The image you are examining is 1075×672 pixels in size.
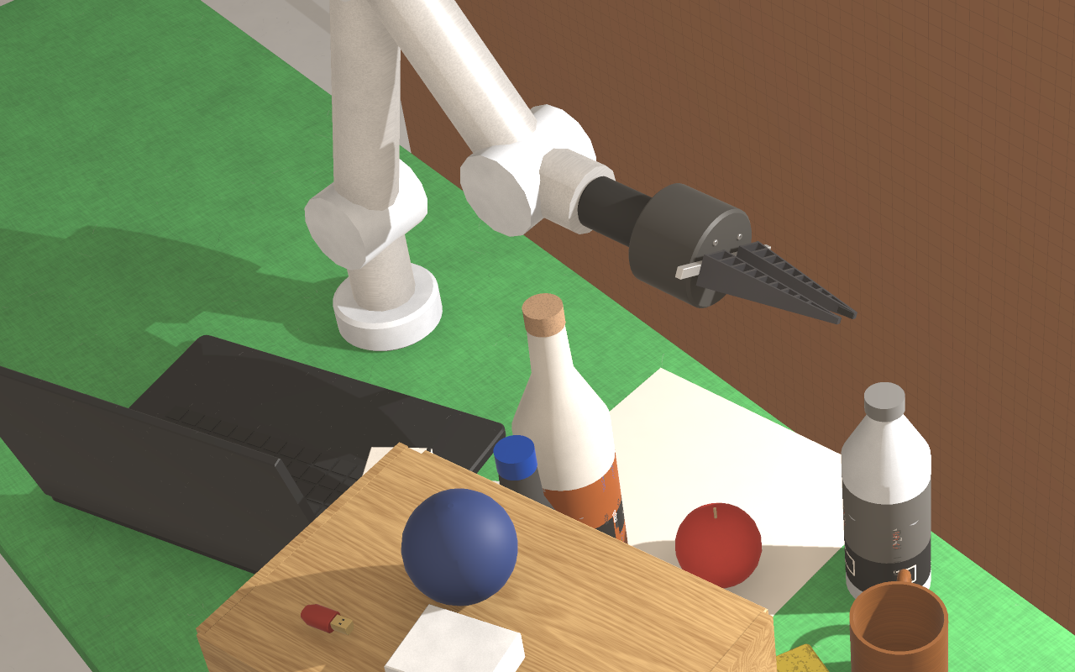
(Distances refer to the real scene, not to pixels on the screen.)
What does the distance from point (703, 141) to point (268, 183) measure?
529 millimetres

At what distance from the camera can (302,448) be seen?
71.42 inches

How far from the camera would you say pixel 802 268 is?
2321mm

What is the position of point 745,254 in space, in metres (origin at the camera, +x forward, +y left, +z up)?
(1.575, -0.163, 0.064)

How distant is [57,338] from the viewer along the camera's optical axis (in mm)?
2005

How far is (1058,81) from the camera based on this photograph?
1.812m

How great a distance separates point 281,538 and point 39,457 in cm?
26.6

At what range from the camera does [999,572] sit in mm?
2281

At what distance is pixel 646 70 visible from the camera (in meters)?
2.399

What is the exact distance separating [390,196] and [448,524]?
666 mm

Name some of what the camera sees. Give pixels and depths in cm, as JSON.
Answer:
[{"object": "mug", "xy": [899, 628], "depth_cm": 153.6}, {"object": "plug", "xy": [326, 619], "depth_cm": 125.5}]

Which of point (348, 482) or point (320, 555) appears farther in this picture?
point (348, 482)

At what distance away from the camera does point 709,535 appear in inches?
63.03

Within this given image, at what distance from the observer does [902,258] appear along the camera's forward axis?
7.039 ft

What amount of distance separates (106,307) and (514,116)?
586 mm

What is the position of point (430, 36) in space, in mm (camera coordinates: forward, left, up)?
(1628, 87, 242)

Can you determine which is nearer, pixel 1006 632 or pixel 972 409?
pixel 1006 632

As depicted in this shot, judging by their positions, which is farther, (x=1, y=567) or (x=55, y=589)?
(x=1, y=567)
